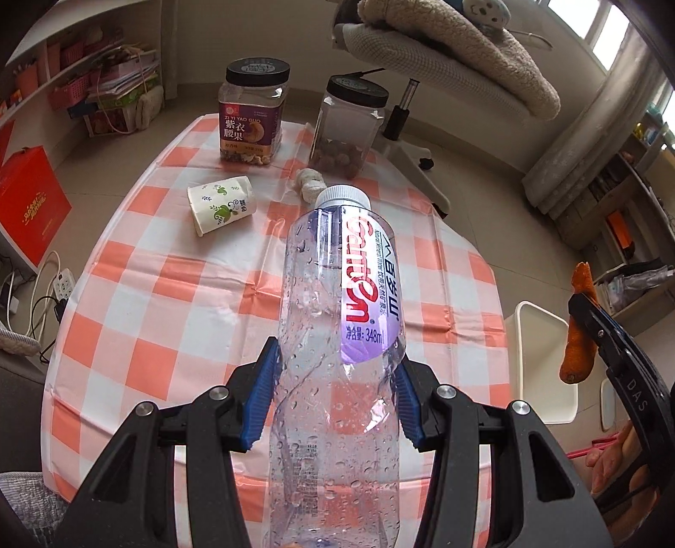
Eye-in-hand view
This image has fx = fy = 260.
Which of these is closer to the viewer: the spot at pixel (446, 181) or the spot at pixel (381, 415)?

spot at pixel (381, 415)

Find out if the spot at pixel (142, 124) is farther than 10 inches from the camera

yes

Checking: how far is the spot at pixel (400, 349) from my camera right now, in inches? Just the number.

4.0

